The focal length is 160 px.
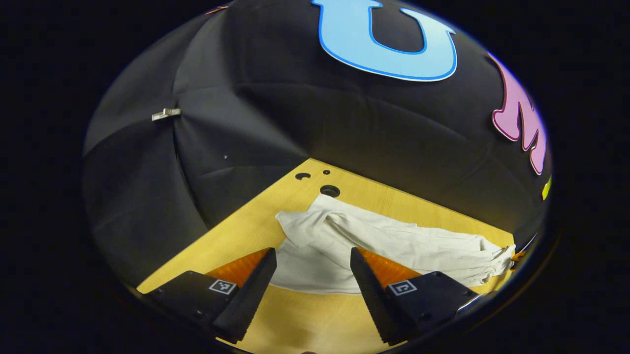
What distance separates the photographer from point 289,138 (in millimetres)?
497

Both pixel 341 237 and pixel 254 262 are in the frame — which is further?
pixel 341 237

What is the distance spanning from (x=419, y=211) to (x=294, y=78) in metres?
0.52

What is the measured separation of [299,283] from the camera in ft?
0.66

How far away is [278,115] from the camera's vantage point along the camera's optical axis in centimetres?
43.0

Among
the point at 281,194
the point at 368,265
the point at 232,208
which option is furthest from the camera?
the point at 232,208

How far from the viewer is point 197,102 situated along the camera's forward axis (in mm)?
348

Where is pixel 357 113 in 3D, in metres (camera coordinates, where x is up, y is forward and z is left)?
(0.175, 0.321, -0.096)

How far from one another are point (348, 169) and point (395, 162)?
0.16m

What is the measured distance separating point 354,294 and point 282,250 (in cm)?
15.4

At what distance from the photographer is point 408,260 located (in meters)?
0.24

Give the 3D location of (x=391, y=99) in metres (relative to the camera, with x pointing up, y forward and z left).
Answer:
(0.189, 0.255, -0.156)

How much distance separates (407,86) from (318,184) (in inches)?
13.89

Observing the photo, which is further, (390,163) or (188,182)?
(188,182)

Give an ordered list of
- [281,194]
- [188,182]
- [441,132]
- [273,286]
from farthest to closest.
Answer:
[188,182], [281,194], [441,132], [273,286]

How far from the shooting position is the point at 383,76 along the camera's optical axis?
22.2cm

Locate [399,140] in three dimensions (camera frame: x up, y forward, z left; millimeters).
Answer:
(105, 319, -198)

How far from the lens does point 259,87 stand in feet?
1.19

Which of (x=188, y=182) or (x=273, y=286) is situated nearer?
(x=273, y=286)

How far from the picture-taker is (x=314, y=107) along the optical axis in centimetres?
36.1

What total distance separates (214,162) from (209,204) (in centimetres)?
21.4

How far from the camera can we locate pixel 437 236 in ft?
0.94

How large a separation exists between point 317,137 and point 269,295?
44.4cm
